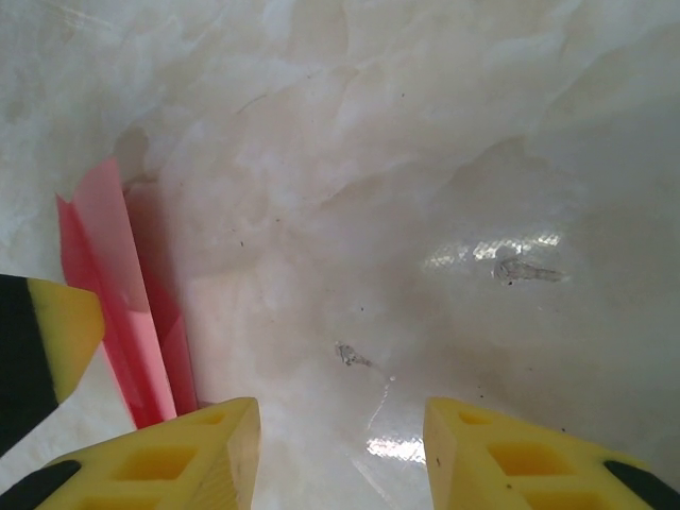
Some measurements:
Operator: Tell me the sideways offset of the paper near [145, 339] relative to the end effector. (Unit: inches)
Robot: That's 3.0 inches to the left.
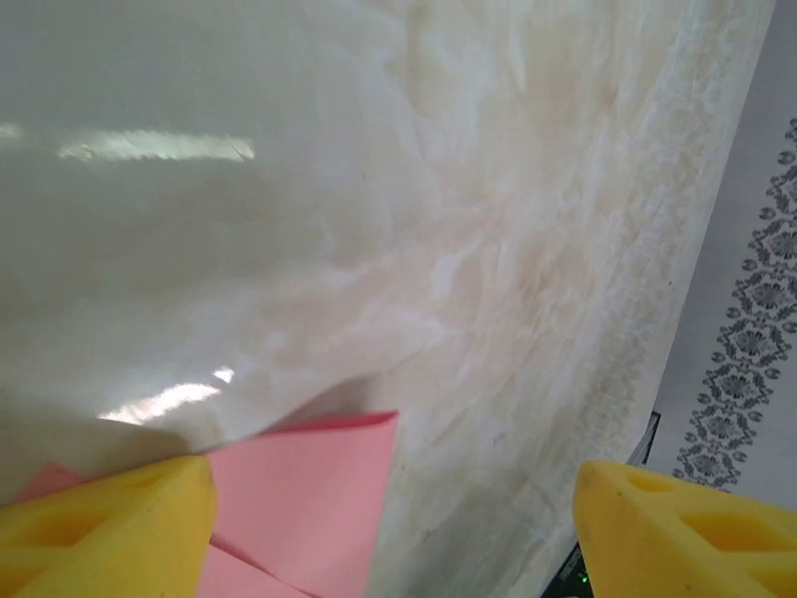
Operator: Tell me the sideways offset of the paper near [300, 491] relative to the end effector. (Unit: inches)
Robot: That's 0.9 inches to the left.
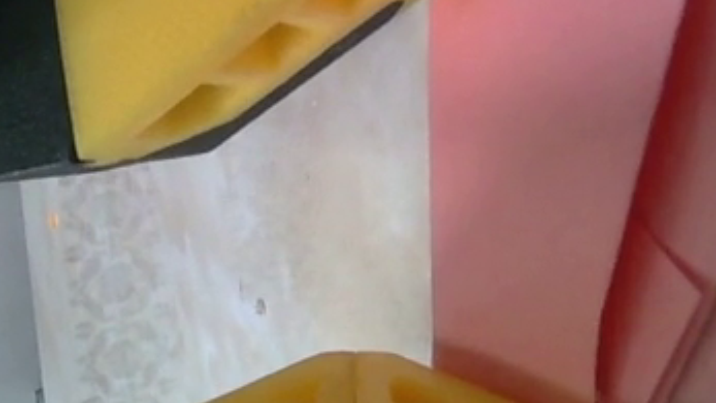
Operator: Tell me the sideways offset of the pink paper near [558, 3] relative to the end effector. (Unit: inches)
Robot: That's 0.7 inches to the right.
